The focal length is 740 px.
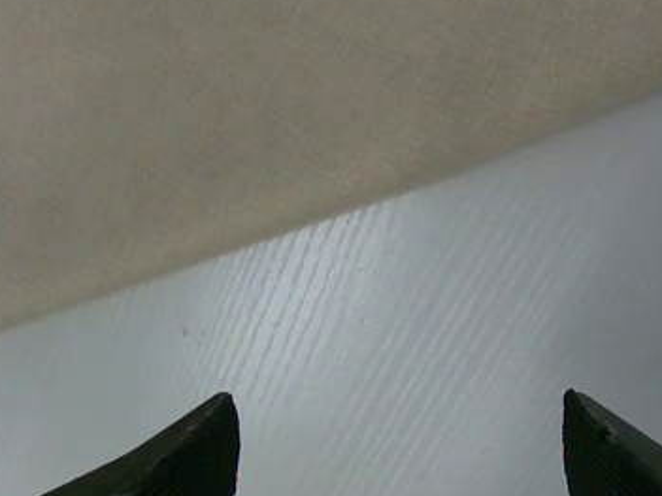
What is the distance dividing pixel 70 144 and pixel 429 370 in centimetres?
16.9

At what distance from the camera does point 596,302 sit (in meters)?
0.24

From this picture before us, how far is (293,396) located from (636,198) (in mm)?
145

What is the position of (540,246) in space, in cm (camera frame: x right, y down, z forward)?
(7.0, -0.1, 24.3)

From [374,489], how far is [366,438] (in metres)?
0.02

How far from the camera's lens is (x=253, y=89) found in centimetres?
27.7

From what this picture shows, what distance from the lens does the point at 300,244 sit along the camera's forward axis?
27.7 centimetres

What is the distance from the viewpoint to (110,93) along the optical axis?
0.30 meters

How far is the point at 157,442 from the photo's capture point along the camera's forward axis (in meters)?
0.12

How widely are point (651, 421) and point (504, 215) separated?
8.5 centimetres

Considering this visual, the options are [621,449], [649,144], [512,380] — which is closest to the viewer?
[621,449]

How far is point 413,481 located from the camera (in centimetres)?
26.8

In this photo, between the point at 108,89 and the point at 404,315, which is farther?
the point at 108,89

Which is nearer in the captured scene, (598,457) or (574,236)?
(598,457)

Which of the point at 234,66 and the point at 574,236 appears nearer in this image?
the point at 574,236

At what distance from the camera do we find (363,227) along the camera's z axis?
0.27 metres

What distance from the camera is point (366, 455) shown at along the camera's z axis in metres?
0.28

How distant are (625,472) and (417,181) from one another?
0.17m

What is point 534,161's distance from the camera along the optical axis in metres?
0.24

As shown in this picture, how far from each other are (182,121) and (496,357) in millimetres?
147

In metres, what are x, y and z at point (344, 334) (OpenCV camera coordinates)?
(0.005, 0.032, 0.274)

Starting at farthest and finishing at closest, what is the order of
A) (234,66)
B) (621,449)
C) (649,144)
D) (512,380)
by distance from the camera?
1. (234,66)
2. (512,380)
3. (649,144)
4. (621,449)

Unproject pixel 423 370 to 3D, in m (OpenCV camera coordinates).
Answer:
(0.034, 0.044, 0.263)
